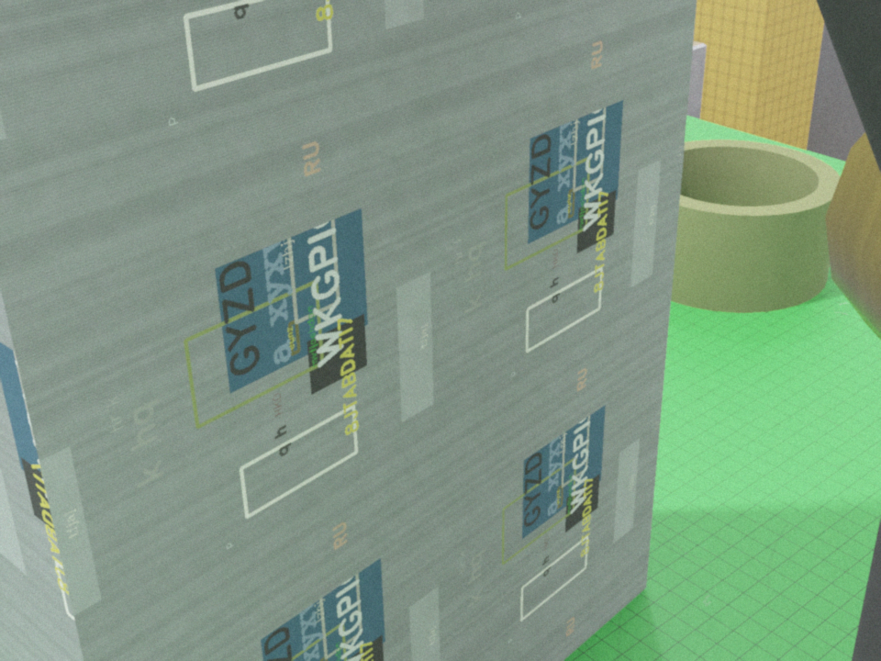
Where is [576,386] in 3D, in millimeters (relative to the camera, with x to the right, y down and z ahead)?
(35, 14, 303)

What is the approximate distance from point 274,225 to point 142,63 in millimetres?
40

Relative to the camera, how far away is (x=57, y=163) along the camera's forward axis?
0.172m

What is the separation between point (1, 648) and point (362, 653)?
78mm

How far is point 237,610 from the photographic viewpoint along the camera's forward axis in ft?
0.765

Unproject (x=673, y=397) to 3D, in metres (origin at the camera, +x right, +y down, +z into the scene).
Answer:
(0.094, 0.027, 0.474)

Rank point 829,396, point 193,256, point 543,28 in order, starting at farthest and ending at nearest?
point 829,396 → point 543,28 → point 193,256

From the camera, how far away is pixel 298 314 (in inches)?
8.63

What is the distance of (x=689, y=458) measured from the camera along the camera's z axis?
1.436 feet

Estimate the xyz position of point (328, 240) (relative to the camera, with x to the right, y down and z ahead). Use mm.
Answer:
(-21, -17, 219)

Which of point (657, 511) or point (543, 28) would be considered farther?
point (657, 511)

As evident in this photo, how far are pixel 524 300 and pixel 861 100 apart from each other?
12.2 cm

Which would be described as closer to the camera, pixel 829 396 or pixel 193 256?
pixel 193 256

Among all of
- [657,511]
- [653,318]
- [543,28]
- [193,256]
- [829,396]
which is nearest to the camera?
[193,256]

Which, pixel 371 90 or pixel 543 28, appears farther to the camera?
pixel 543 28

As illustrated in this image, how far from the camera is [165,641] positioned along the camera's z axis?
221mm

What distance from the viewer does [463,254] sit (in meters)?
0.250

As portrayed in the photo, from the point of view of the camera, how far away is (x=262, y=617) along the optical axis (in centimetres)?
24.0

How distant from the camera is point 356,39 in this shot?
0.681 feet

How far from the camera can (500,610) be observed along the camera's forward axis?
1.020 feet

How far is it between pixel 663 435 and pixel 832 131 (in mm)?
2833

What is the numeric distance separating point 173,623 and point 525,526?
0.366 ft
